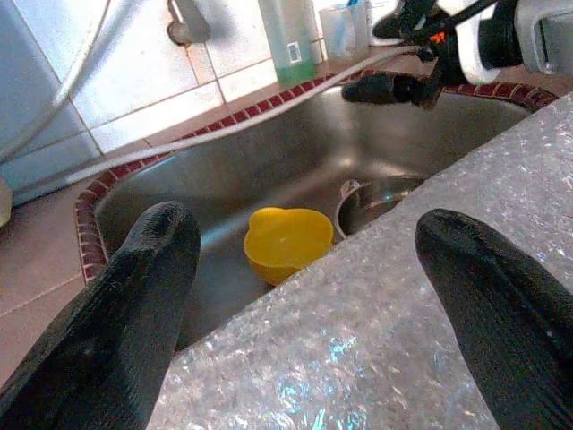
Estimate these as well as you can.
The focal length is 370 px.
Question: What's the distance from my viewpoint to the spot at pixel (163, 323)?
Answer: Approximately 7.6 cm

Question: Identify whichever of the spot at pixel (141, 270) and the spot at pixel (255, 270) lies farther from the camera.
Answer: The spot at pixel (255, 270)

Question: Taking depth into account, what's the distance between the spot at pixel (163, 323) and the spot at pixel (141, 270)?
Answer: Approximately 1.4 cm

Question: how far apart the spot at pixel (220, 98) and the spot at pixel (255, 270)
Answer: Approximately 27.0 cm

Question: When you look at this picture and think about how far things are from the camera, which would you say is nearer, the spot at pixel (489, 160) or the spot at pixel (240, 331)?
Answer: The spot at pixel (240, 331)

